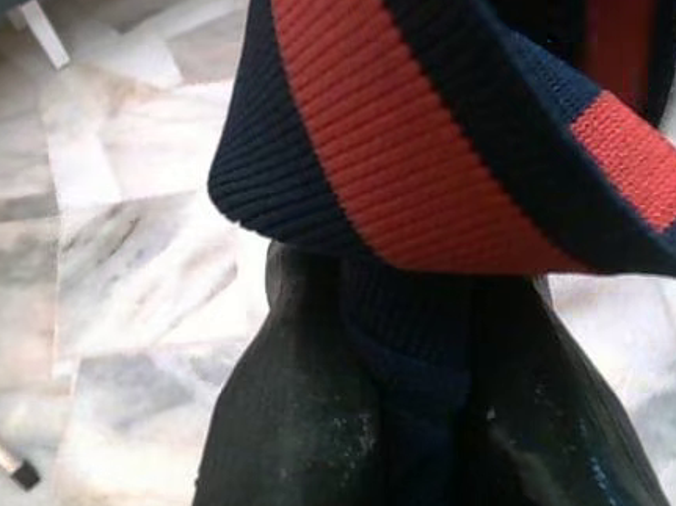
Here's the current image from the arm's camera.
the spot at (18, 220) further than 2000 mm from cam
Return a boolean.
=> False
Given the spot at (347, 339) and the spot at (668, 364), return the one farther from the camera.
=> The spot at (668, 364)
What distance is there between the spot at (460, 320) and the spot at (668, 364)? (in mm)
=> 865 mm
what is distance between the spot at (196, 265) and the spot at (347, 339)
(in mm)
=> 961 mm
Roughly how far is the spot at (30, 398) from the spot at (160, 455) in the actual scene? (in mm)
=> 227 mm
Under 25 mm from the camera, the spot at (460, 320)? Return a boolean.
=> False
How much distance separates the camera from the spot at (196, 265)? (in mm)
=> 997 mm
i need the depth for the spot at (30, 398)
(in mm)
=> 909 mm
